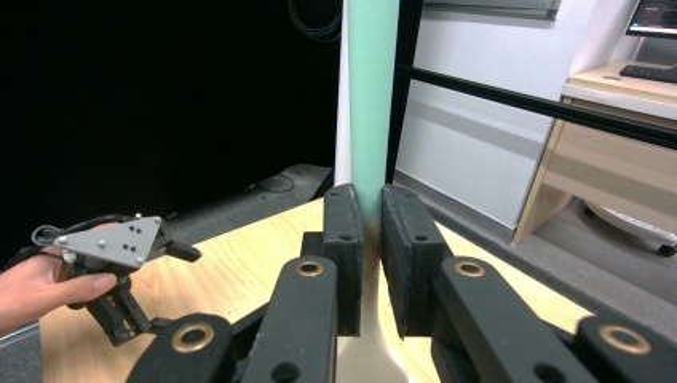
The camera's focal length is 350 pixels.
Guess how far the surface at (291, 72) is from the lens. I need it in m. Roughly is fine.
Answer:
1.6 m.
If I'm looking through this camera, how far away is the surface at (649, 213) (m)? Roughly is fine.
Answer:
1.2 m.
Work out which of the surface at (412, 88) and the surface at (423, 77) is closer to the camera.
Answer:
The surface at (423, 77).
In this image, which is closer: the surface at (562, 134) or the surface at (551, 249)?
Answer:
The surface at (562, 134).
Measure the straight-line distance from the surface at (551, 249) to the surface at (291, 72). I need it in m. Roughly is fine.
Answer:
1.4 m.
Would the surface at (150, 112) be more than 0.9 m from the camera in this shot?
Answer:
Yes.
